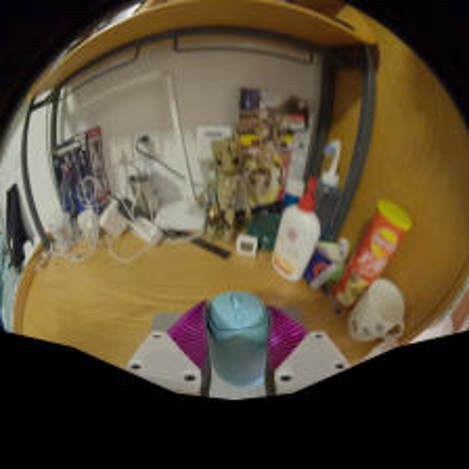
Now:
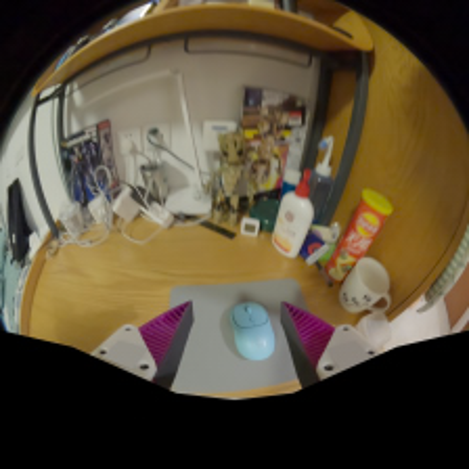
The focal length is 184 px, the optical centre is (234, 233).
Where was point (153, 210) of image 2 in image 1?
[140, 225]
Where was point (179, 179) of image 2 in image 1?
[171, 190]
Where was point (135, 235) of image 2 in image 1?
[121, 252]
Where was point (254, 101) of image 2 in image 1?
[251, 103]
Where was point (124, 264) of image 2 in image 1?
[108, 284]
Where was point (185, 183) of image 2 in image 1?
[178, 195]
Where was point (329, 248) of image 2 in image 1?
[337, 268]
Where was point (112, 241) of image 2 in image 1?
[98, 257]
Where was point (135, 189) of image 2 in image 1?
[120, 202]
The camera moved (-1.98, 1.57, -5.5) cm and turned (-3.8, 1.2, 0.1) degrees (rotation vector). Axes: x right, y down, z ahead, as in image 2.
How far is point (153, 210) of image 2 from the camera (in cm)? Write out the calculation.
Match in image 1: (140, 225)
Lens distortion: too large to triangulate
Estimated depth ≈ 47.3 cm
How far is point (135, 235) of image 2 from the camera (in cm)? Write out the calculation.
Match in image 1: (121, 252)
Lens distortion: too large to triangulate
Estimated depth ≈ 44.0 cm
